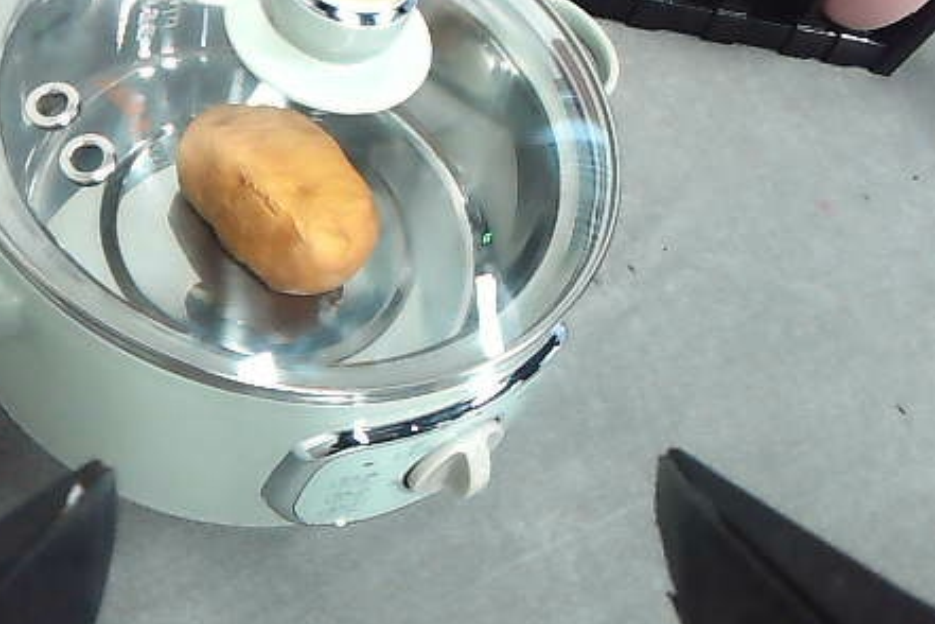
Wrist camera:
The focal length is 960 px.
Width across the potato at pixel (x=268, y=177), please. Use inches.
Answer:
2.4
